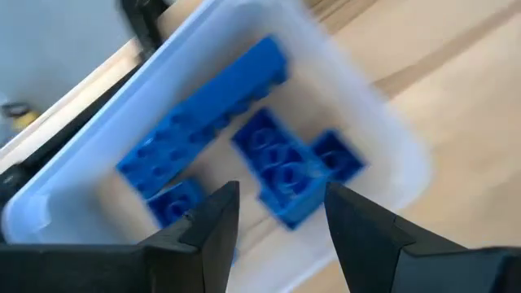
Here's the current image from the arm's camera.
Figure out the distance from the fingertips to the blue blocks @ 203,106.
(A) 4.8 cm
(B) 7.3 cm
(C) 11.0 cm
(B) 7.3 cm
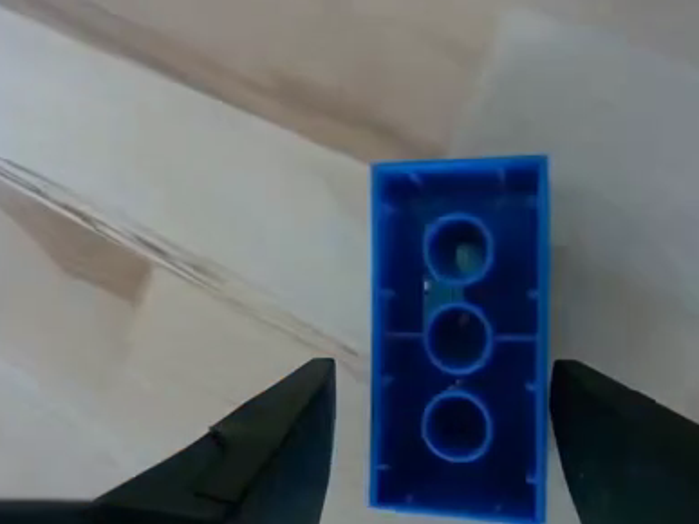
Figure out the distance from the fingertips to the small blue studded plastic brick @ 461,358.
1.3 cm
